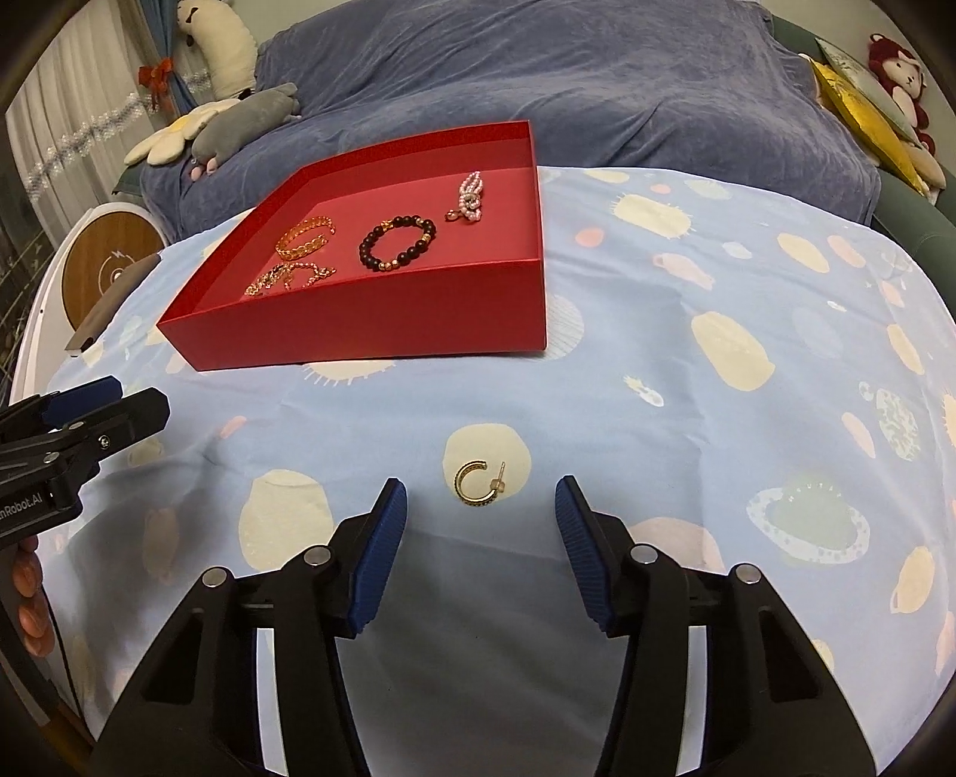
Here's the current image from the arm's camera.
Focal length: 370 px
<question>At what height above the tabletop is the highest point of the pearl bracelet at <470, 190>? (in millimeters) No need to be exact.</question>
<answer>18 mm</answer>
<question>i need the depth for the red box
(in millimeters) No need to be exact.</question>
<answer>136 mm</answer>
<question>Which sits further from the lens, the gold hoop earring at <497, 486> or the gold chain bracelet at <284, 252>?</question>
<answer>the gold chain bracelet</answer>
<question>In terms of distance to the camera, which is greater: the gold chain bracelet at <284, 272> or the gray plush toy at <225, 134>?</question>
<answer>the gray plush toy</answer>
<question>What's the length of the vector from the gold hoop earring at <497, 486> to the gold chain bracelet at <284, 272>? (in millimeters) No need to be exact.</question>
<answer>245 mm</answer>
